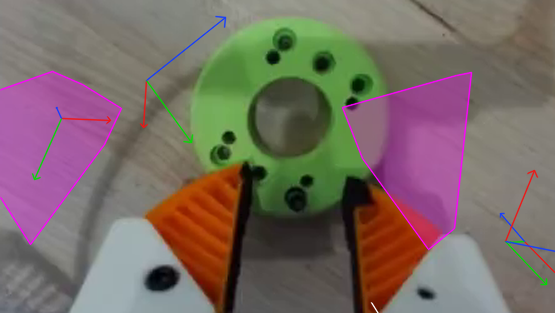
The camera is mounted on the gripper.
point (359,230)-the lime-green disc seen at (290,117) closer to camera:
Point (359,230)
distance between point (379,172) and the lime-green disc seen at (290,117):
5 centimetres
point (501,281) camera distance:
23 centimetres
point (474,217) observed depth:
22 centimetres
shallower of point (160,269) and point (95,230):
Point (160,269)
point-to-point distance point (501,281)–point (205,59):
18 centimetres
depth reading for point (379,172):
22 centimetres
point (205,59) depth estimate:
22 centimetres
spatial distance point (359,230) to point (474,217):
9 centimetres
